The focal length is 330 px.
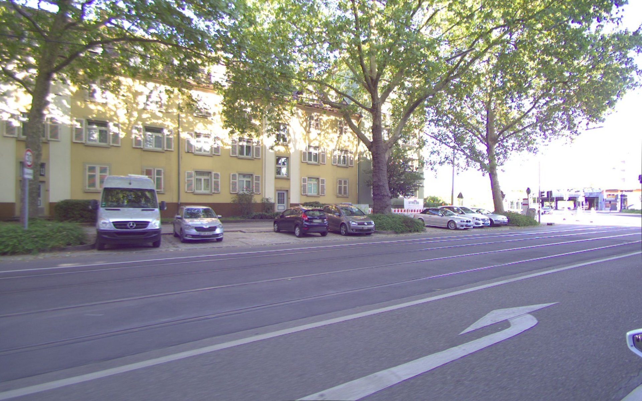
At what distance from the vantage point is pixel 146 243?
41.6ft

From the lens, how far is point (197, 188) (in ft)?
84.9

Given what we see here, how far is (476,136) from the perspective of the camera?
1183 inches

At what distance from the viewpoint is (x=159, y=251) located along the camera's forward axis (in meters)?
11.0

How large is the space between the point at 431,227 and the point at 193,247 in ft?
51.7

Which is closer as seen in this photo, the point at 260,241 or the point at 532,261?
the point at 532,261

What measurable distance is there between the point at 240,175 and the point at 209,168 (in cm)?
271

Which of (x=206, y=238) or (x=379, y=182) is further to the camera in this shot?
(x=379, y=182)

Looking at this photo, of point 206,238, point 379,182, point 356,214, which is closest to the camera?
point 206,238

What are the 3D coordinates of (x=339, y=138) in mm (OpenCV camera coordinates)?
(1580, -6273, 33268)

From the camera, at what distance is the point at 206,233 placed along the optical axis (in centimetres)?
1331

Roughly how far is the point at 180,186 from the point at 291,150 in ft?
32.9

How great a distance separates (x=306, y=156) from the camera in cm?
3105

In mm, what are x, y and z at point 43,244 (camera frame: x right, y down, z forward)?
(-8843, 1247, 10397)

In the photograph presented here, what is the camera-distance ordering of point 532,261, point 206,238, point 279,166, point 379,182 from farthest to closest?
point 279,166
point 379,182
point 206,238
point 532,261

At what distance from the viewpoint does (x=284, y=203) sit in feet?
98.1

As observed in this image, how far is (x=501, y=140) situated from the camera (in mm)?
31541

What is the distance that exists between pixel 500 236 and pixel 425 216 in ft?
28.8

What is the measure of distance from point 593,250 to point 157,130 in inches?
1030

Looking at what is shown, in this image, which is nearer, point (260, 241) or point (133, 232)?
point (133, 232)

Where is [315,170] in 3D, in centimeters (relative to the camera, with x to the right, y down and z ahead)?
(-72, -297, 3174)

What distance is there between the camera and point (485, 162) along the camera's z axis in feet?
95.8

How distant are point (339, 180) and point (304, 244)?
70.2 feet
